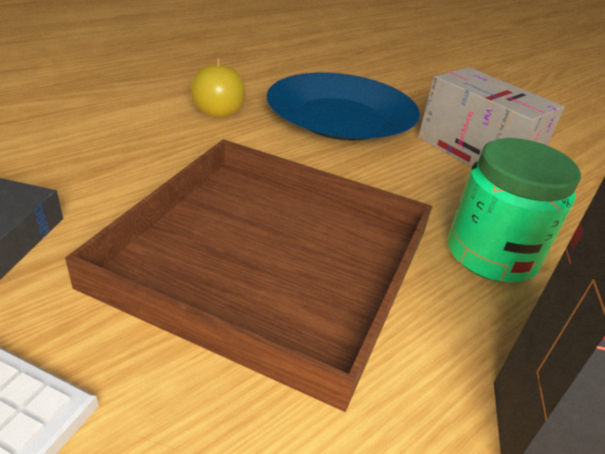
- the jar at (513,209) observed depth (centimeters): 38
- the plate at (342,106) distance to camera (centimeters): 67
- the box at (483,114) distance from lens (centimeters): 54
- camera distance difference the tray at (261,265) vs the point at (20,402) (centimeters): 13
